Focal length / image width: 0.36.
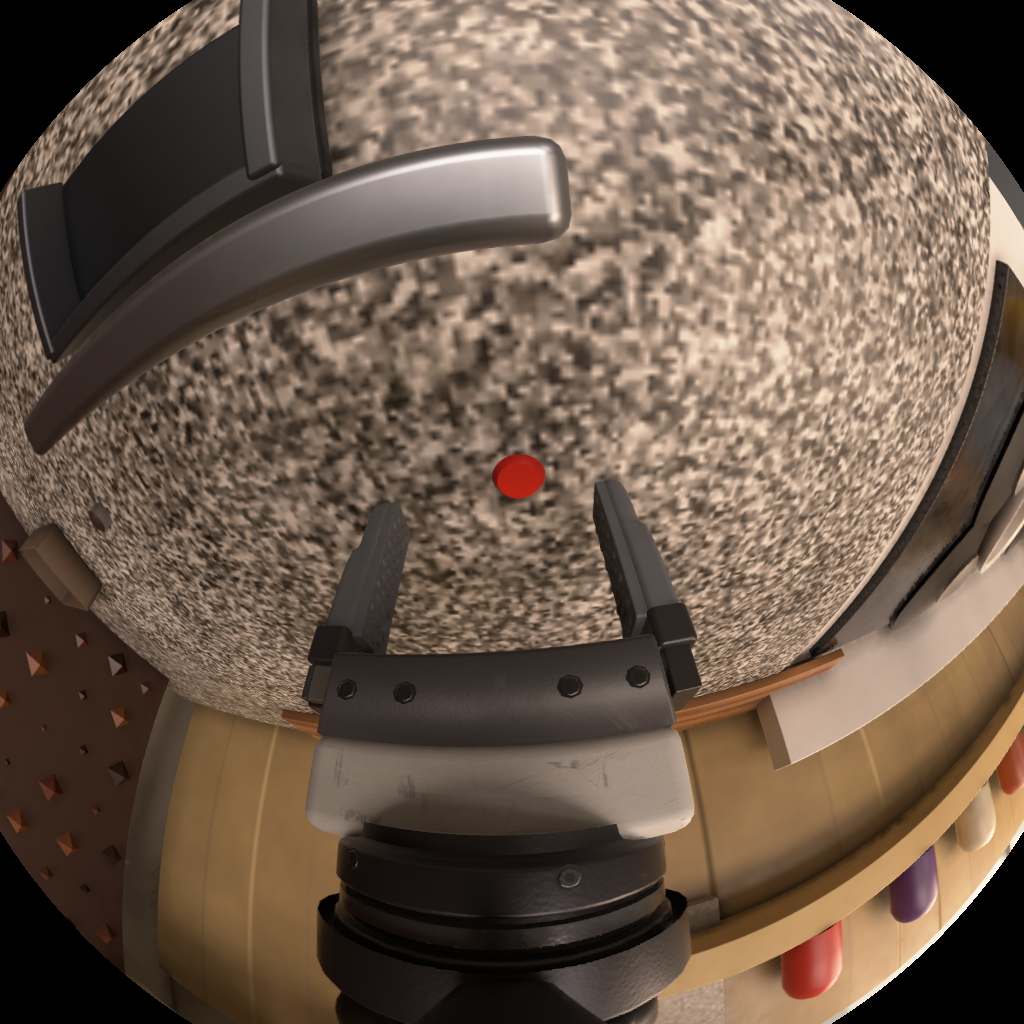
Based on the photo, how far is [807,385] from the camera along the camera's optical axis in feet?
0.391

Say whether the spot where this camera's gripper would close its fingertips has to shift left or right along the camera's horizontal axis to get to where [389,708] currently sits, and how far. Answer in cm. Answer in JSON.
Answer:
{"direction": "left", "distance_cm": 1.8}

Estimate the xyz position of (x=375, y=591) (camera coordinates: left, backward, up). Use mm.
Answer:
(39, -98, -23)

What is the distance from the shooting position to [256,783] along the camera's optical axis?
409 mm

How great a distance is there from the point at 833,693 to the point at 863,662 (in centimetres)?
10.1

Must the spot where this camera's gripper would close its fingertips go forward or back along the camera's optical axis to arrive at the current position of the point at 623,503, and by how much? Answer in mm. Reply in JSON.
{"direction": "back", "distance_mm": 18}

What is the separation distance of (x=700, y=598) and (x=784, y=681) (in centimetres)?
32.5

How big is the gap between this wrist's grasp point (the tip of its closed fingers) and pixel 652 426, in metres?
0.070

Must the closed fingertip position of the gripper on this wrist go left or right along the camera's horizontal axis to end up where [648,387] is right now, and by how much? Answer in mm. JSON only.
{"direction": "right", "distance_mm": 57}

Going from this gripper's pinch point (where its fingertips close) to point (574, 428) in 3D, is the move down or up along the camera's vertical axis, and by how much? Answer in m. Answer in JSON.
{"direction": "up", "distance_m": 0.031}

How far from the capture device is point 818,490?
0.160 m

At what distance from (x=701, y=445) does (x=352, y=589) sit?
0.145 metres

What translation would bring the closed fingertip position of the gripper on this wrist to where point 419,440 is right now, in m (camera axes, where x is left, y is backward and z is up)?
(0.031, -0.008, 0.027)

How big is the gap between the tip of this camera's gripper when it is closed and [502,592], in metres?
0.087

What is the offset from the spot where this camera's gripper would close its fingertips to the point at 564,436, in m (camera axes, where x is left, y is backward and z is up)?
(-0.026, -0.009, 0.028)

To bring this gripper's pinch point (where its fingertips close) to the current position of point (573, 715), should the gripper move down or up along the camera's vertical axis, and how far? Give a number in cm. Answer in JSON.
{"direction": "down", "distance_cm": 3.7}

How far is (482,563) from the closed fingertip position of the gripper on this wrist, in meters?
0.063

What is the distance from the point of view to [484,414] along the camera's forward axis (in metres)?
0.132

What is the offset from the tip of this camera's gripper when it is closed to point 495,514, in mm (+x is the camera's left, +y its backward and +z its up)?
(2, -34, -2)

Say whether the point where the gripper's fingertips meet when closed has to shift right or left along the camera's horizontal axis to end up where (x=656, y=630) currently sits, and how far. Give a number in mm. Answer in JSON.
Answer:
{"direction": "right", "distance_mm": 39}
